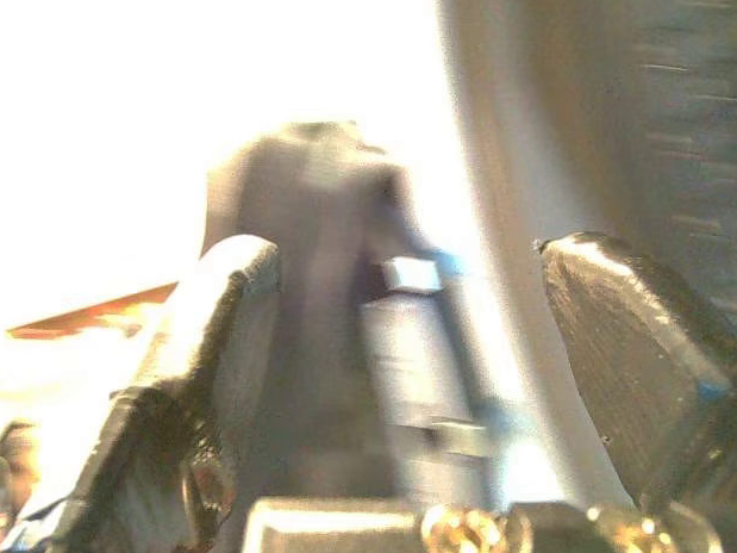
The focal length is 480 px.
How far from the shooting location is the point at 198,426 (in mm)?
61

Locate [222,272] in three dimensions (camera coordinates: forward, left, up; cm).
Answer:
(7.5, 2.3, 0.1)

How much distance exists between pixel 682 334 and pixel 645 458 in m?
0.02

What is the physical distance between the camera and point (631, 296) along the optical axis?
2.71 inches

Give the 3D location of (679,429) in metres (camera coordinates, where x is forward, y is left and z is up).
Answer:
(0.062, -0.040, -0.020)

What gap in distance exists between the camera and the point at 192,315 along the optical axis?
2.61 inches

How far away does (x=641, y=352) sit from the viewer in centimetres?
6.8

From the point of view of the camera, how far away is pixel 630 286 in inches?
2.74

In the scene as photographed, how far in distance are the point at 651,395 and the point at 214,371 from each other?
6.0cm

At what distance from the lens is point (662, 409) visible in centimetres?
6.5

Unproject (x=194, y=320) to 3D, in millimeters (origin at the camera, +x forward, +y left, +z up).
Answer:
(66, 24, -6)

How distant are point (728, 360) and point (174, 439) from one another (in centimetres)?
6.8

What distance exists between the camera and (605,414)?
8.0 cm

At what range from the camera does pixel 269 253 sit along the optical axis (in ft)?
0.29

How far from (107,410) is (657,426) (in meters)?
0.07

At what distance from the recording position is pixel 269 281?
0.282 ft
